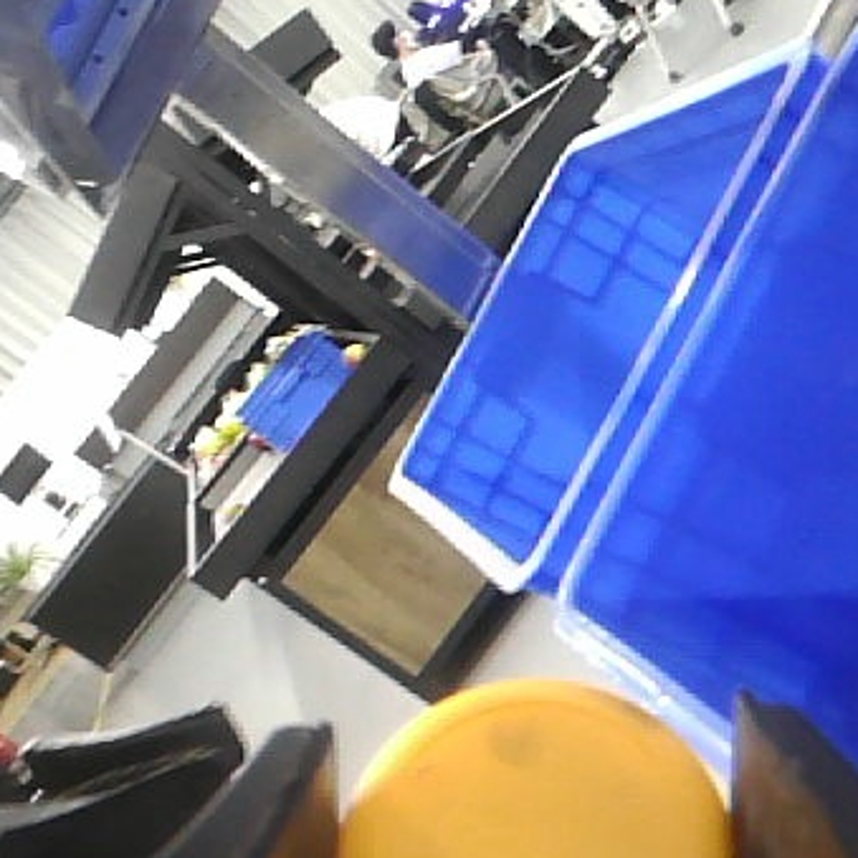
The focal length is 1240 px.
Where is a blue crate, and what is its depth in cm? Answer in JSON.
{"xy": [601, 284], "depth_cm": 102.2}
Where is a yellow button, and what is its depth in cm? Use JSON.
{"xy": [537, 846], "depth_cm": 10.6}
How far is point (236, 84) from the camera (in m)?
1.036
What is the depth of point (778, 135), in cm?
64.0
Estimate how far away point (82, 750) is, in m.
0.387
